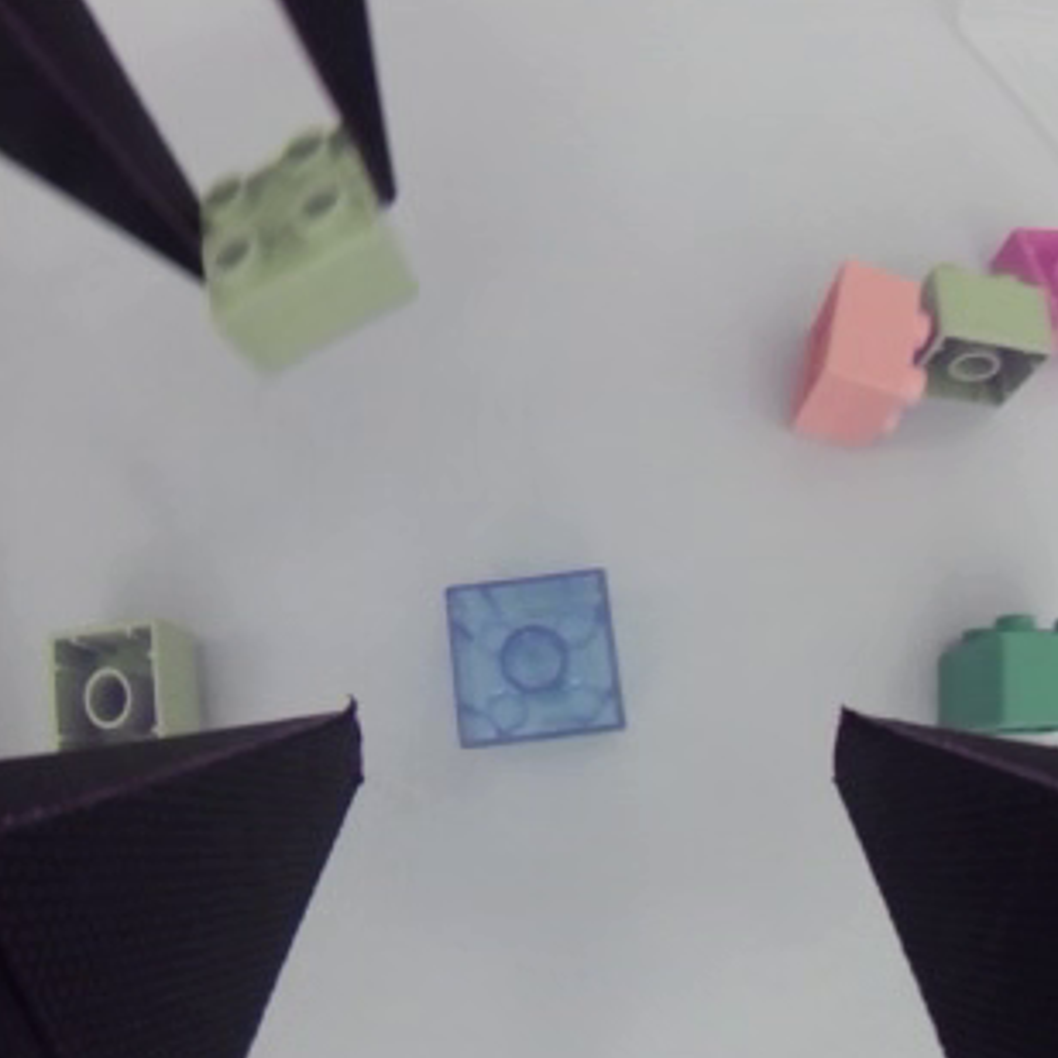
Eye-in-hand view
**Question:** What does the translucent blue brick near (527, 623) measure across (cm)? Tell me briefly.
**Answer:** Side to side, the width of the translucent blue brick near (527, 623) is about 3.1 centimetres.

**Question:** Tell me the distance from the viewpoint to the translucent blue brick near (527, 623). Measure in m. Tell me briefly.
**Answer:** The translucent blue brick near (527, 623) sits 0.149 metres from the camera.

